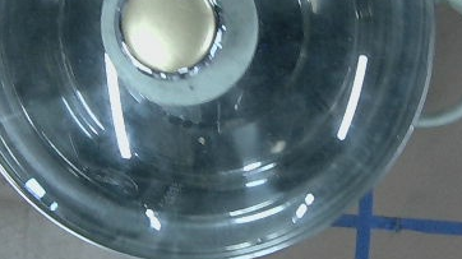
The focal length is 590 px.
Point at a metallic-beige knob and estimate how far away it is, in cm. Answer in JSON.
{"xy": [167, 14], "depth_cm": 23.1}
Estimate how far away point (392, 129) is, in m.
0.30
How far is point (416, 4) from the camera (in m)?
0.30
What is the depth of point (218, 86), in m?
0.26
